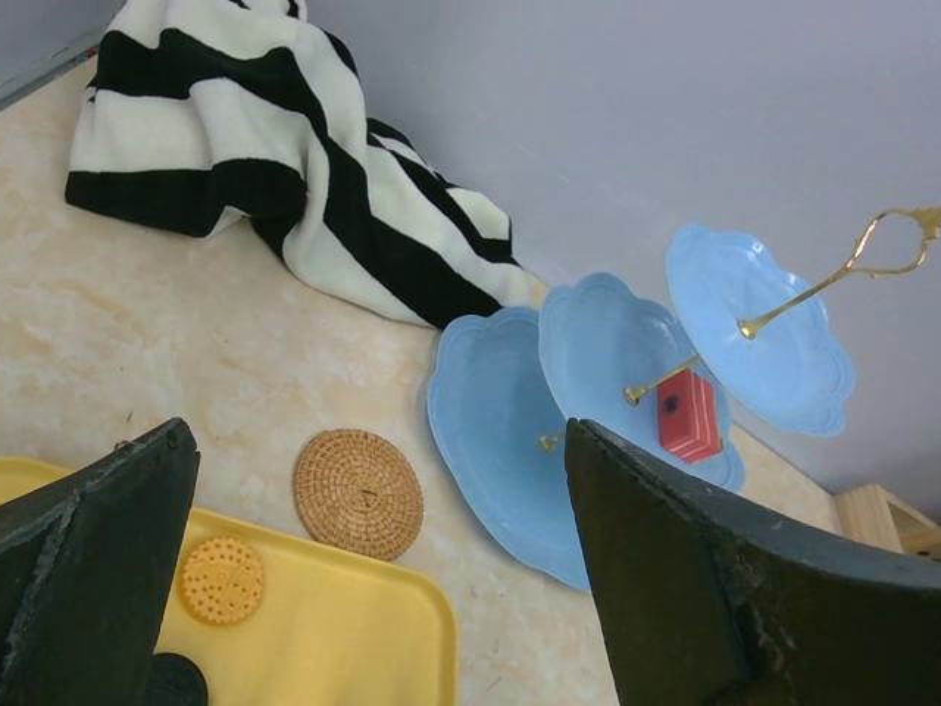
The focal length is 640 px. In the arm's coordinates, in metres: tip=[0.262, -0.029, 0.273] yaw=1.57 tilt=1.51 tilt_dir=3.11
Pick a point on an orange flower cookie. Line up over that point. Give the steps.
Orange flower cookie: pixel (224, 572)
Spot straight below the gripper: (146, 643)
Offset right in the image ≈ 0.032 m
Offset up in the image ≈ 0.037 m
Image right, in the arm's axes = (cos(yaw), sin(yaw)) = (cos(1.57), sin(1.57)) = (0.001, 1.000)
Image up, in the arm's axes = (-sin(yaw), cos(yaw)) = (-1.000, 0.001)
Move = offset right × image right + offset up × image up = 0.032 × (0.001, 1.000) + 0.037 × (-1.000, 0.001) = (-0.037, 0.032) m
New position = tip + move = (0.262, -0.029) + (-0.037, 0.032) = (0.225, 0.003) m
Length of the move = √((-0.037)² + 0.032²) = 0.049 m
Lined up before the move (within 0.02 m)? 0.049 ≥ 0.02, so no
